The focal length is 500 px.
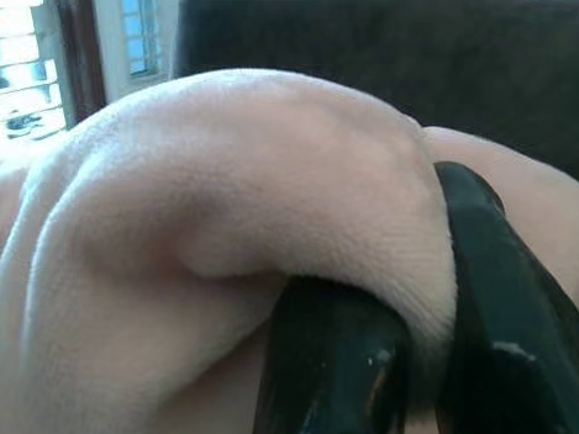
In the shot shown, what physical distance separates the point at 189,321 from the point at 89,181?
22 millimetres

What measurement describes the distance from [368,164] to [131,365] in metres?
0.039

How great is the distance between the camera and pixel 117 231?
62 mm

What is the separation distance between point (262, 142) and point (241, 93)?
10 millimetres

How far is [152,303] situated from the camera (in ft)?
0.216

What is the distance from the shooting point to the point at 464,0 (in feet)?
1.510

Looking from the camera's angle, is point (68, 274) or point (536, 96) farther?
point (536, 96)

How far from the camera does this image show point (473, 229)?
0.202ft

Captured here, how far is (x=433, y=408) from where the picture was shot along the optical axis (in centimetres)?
6.3

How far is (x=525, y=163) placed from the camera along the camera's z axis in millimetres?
106

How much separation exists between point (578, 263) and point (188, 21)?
23.77 inches

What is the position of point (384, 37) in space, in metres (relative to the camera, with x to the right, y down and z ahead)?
(0.095, -0.179, 0.488)

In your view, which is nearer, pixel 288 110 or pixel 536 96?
pixel 288 110

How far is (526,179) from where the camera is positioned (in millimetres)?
102

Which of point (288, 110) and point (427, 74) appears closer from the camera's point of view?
point (288, 110)

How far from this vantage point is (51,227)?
0.216 ft

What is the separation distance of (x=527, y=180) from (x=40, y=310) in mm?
91

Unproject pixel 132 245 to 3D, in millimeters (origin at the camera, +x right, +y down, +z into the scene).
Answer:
(-19, 3, 62)

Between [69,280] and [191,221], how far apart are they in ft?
0.059

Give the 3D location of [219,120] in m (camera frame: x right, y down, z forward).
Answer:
(-0.009, -0.012, 0.064)

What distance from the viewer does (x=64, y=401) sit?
0.068 meters
